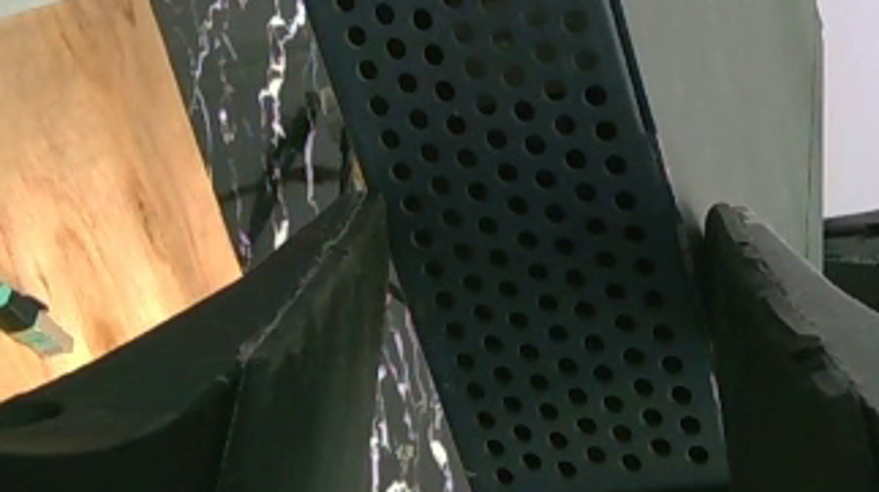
[request] To spot the plug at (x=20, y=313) near the end of an edge-to-edge sweep of the photo, should the sweep begin at the right or left edge?
[reply] right
[request] If something struck the plug on its left as seen in the photo, would the plug move toward the middle or the edge of the frame?
[reply] the middle
